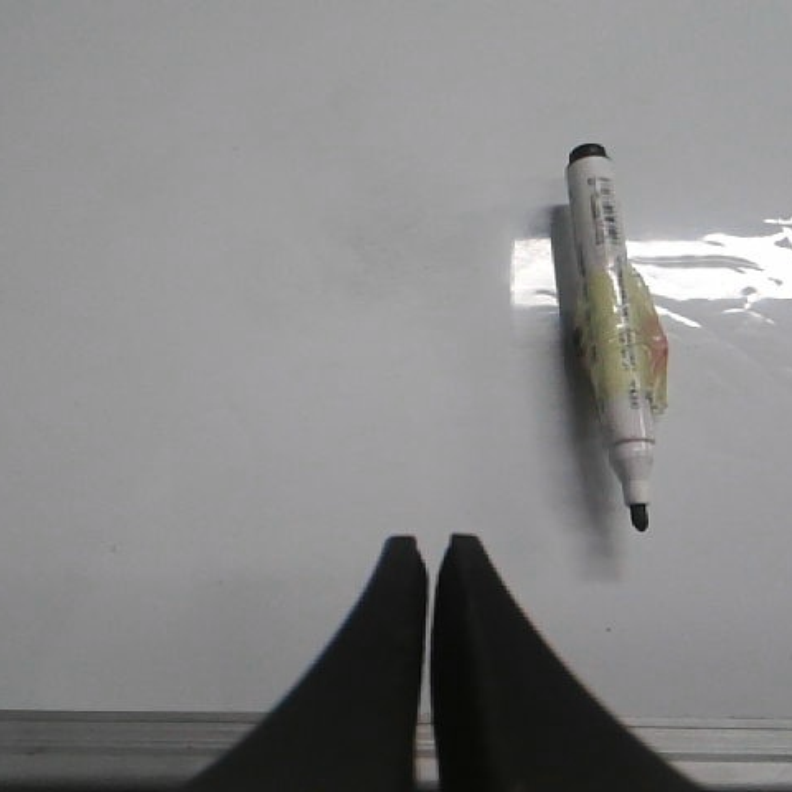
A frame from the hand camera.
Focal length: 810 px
- I need the white marker at (x=617, y=330) lined up with the gripper without moving the gripper. Should I move it left or right, as it appears in the image?
- Left
- The whiteboard at (x=200, y=330) stays put; if you carried the white marker at (x=617, y=330) there, would you move it right or left across the image?
- Left
- Would the fingertips end up short of the whiteboard at (x=200, y=330) if the gripper moved forward exactly 28 cm?
- Nope
